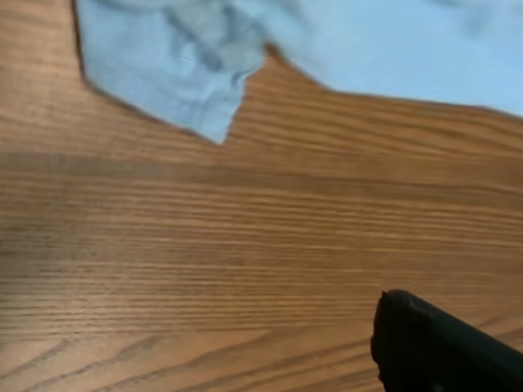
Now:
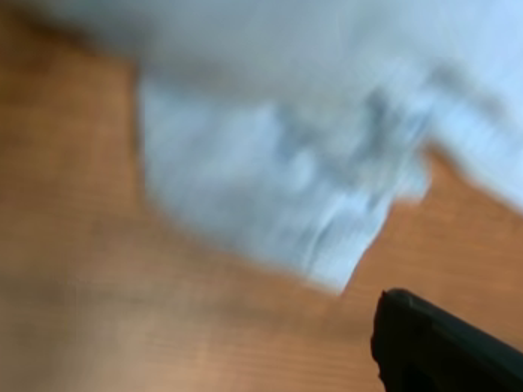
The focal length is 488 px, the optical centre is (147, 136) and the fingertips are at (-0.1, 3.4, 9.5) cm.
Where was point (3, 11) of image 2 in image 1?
out of view
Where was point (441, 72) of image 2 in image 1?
out of view
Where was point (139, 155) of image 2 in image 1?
[81, 50]
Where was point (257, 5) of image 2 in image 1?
out of view
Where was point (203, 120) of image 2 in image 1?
[122, 24]
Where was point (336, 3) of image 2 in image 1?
out of view
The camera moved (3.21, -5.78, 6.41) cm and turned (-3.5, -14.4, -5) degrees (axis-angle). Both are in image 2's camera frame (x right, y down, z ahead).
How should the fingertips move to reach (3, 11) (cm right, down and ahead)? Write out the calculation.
Match in image 1: out of view, so can't triangulate
Estimated depth ≈ 14.2 cm
Right of the camera = (x - centre x) * depth / focal length = (3 - 147) * 14.2 / 488 = -4.2 cm
Down from the camera = (y - centre y) * depth / focal length = (11 - 136) * 14.2 / 488 = -3.6 cm
Offset = (right, down, depth) - fingertips = (-4.2, -3.6, 14.2) - (-0.1, 3.4, 9.5) = (-4.1, -7.0, 4.7) cm
If I closed now, would that point be between the fingertips? no
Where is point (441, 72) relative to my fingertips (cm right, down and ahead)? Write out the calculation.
Match in image 1: out of view, so can't triangulate
Estimated depth ≈ 13.4 cm
Right of the camera = (x - centre x) * depth / focal length = (441 - 147) * 13.4 / 488 = 8.1 cm
Down from the camera = (y - centre y) * depth / focal length = (72 - 136) * 13.4 / 488 = -1.8 cm
Offset = (right, down, depth) - fingertips = (8.1, -1.8, 13.4) - (-0.1, 3.4, 9.5) = (8.2, -5.2, 3.9) cm
If I closed now, would that point be between the fingertips? no
